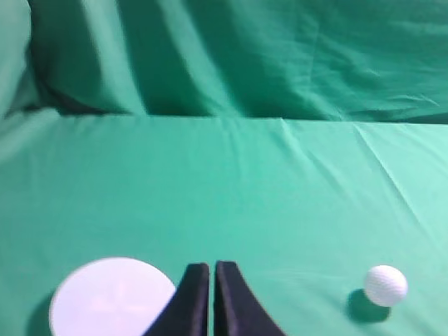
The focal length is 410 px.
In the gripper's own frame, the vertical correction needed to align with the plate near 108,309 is 17.2 centimeters down.
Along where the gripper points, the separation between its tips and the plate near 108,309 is 21.3 centimeters.
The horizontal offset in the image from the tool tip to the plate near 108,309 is 9.5 centimeters to the left.
